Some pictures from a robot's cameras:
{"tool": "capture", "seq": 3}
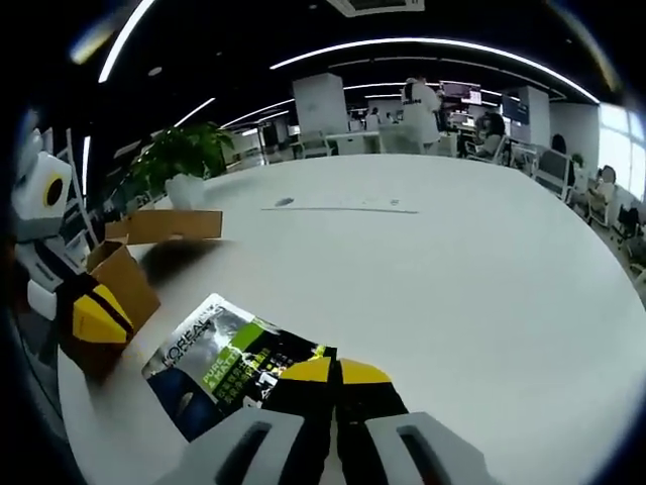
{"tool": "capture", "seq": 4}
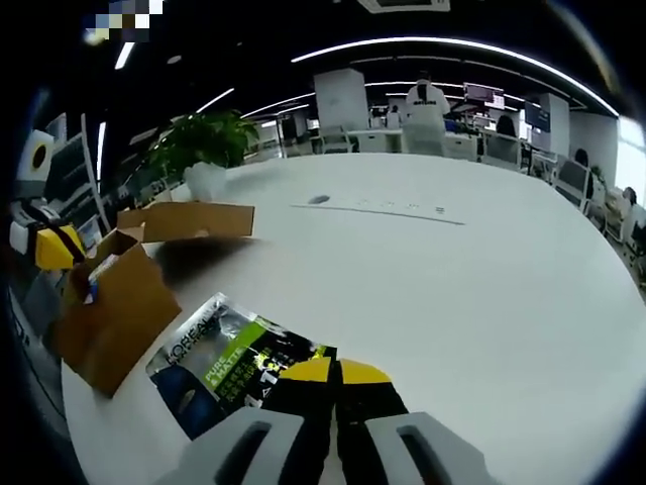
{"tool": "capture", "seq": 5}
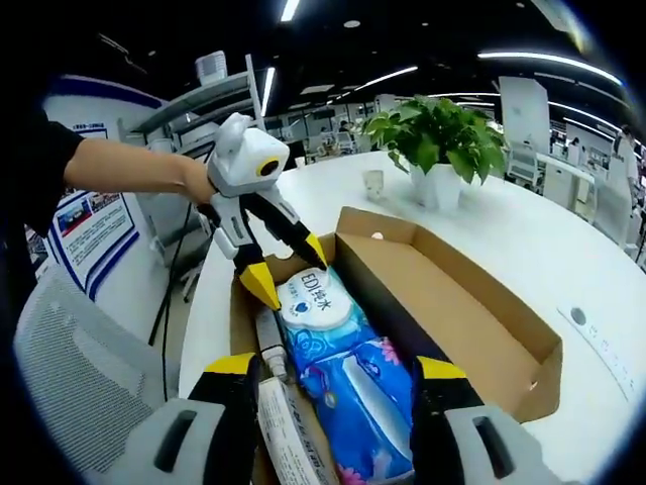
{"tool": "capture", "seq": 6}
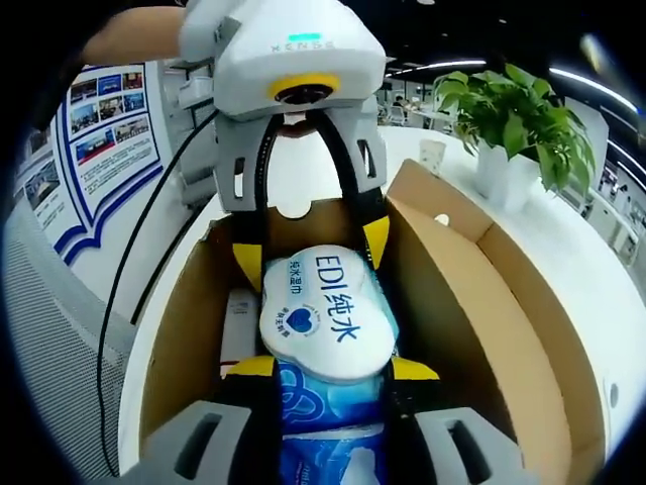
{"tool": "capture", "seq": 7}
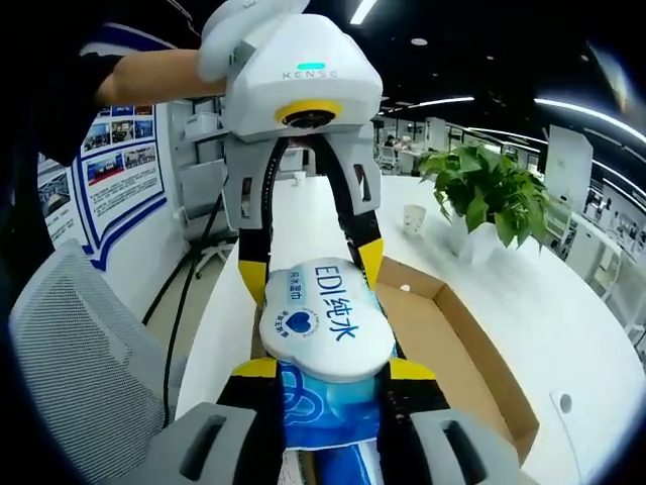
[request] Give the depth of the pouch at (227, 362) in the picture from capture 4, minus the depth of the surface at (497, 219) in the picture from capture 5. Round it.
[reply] -29 cm
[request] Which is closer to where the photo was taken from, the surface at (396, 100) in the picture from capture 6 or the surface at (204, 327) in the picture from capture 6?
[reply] the surface at (204, 327) in the picture from capture 6
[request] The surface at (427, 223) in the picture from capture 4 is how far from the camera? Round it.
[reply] ~27 cm
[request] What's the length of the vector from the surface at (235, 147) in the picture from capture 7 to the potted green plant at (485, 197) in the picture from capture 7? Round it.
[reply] ~46 cm
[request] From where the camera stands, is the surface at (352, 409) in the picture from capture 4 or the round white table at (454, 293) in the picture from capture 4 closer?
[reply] the surface at (352, 409) in the picture from capture 4
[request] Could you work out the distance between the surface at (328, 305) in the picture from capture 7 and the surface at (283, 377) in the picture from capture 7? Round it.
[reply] ~5 cm
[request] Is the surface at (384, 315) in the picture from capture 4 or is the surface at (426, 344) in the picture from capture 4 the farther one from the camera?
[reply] the surface at (384, 315) in the picture from capture 4
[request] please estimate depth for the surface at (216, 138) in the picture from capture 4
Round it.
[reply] ~48 cm
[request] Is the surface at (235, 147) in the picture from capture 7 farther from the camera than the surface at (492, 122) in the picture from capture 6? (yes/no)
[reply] no
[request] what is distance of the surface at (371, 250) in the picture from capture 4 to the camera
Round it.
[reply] ~23 cm
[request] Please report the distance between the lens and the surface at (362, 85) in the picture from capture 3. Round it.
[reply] ~448 cm
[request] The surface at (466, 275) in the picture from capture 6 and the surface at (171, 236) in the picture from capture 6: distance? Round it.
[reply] ~212 cm
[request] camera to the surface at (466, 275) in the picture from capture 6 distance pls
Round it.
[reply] ~12 cm
